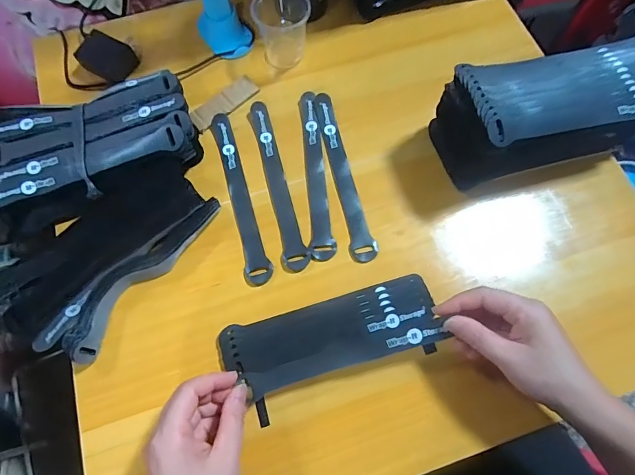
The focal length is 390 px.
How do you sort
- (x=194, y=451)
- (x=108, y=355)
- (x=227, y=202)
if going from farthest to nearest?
(x=227, y=202) > (x=108, y=355) > (x=194, y=451)

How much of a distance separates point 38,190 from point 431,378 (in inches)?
16.68

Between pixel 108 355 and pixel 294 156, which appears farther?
pixel 294 156

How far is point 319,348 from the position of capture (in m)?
0.352

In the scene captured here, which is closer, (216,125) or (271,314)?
(271,314)

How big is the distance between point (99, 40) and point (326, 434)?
0.523 meters

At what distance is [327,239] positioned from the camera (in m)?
0.398

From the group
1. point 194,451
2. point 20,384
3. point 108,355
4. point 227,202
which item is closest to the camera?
point 194,451

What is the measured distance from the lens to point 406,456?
0.325 metres

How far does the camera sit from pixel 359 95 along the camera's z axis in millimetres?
480

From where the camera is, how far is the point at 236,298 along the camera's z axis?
378 mm

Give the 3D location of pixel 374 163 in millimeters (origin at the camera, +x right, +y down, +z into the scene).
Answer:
(64, -83, 432)

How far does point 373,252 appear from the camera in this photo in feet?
1.289

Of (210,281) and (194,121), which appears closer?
(210,281)

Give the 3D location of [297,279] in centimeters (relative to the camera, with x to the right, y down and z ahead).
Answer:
(-1.9, 4.1, 38.4)

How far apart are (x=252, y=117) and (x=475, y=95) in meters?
0.244

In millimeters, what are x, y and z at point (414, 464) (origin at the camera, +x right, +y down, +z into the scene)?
(81, 190, 324)

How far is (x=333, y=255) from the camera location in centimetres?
39.3

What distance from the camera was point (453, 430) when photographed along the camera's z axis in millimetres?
326

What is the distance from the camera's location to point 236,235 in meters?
0.404

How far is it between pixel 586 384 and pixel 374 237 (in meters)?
0.210

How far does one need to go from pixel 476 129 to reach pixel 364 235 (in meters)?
0.144

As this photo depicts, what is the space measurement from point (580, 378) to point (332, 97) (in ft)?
1.236
